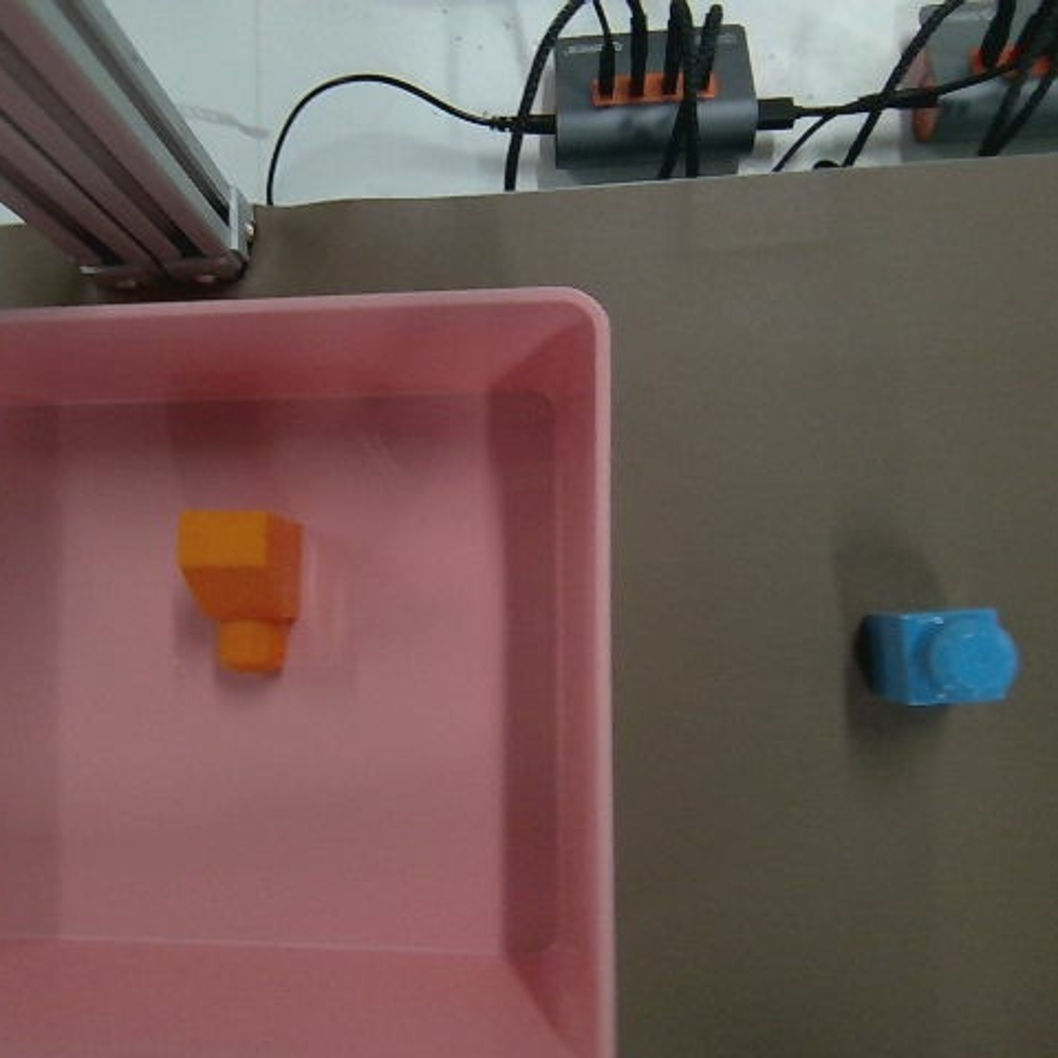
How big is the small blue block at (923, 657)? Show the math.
Physical size: about 5.0 cm
Edge pixels: (871, 660), (1016, 654)
Apparent size = sqrt((1016 - 871)^2 + (660 - 654)^2) = 145 px
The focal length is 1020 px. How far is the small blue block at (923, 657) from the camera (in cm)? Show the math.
Depth = focal length * physical size / apparent size = 1020 * 5.0 / 145 = 35.2 cm
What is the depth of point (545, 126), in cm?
49.3
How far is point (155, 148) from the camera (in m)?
0.314
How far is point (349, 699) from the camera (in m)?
0.402
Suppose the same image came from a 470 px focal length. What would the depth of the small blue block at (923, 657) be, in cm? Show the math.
Depth = focal length * physical size / apparent size = 470 * 5.0 / 145 = 16.2 cm
